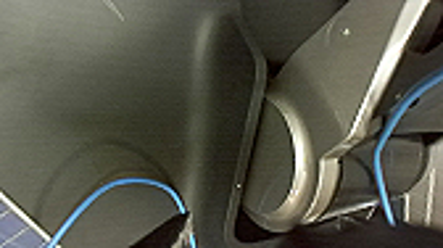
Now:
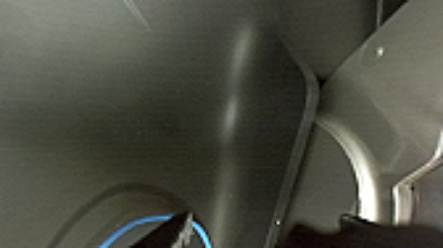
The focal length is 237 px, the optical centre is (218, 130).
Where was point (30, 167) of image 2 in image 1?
[28, 129]
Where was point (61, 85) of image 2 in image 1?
[51, 65]
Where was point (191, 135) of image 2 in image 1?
[162, 110]
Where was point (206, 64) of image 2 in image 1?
[174, 49]
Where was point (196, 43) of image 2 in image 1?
[164, 31]
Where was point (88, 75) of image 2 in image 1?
[72, 57]
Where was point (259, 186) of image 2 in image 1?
[223, 154]
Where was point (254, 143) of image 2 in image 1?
[218, 118]
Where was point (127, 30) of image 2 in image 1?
[104, 20]
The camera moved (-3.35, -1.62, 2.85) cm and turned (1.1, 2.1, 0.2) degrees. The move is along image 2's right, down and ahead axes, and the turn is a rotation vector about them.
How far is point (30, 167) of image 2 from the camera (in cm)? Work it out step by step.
Match in image 1: (28, 129)
Lens distortion: small
With the camera's turn undone = (28, 129) rotated by (-1.1, -2.1, -0.2) degrees = (13, 134)
Parallax in y = 134 − 167 = -33 px
Pixels from centre = 134 − 130 = 4 px
Depth = (focal length × move down − pixels from centre × move ahead) ÷ parallax = (237 × (-1.62) − 4 × 2.85) ÷ (-33) = (-383.94 − 11.4) ÷ (-33) = -395.34 ÷ (-33) = 12.0 cm
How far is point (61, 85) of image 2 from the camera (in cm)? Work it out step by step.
Match in image 1: (51, 65)
Lens distortion: small
With the camera's turn undone = (51, 65) rotated by (-1.1, -2.1, -0.2) degrees = (38, 69)
Parallax in x = 38 − 61 = -23 px
Pixels from centre = 38 − 218 = -180 px
Depth = (focal length × move right − pixels from centre × move ahead) ÷ parallax = (237 × (-3.35) − (-180) × 2.85) ÷ (-23) = (-793.95 − (-513)) ÷ (-23) = -280.95 ÷ (-23) = 12.2 cm
